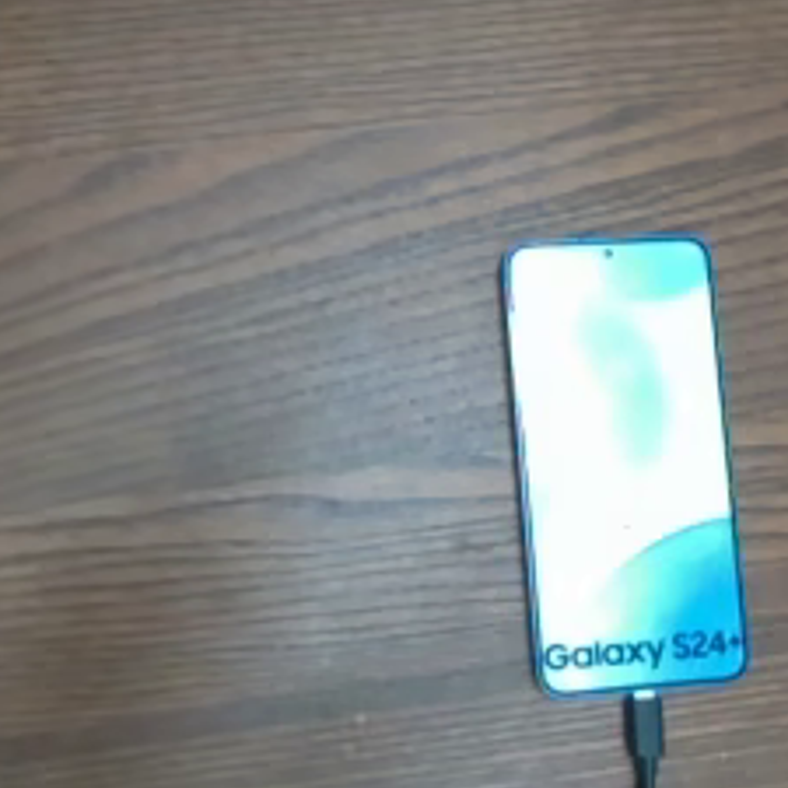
| width (the phone at (611, 299)) | 7 centimetres |
| the phone at (611, 299) length estimate | 16 centimetres |
